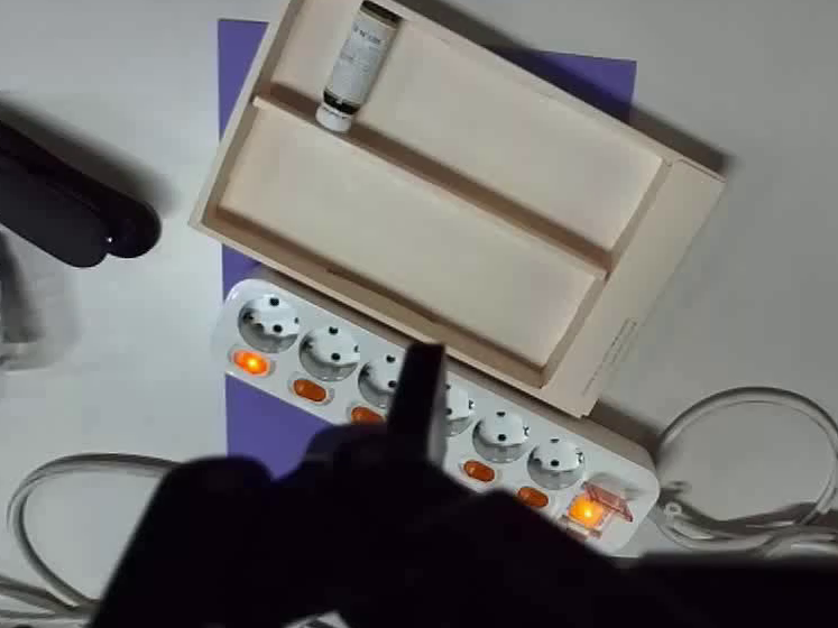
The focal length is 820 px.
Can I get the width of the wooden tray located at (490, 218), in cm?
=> Close to 18.3 cm.
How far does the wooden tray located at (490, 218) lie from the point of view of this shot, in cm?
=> Its depth is about 52.1 cm.
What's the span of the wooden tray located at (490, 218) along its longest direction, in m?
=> Best guess, 0.284 m.
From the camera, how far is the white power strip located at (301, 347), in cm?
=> 53.4 cm, roughly.
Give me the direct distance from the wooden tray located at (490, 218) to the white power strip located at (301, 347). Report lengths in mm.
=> roughly 149 mm
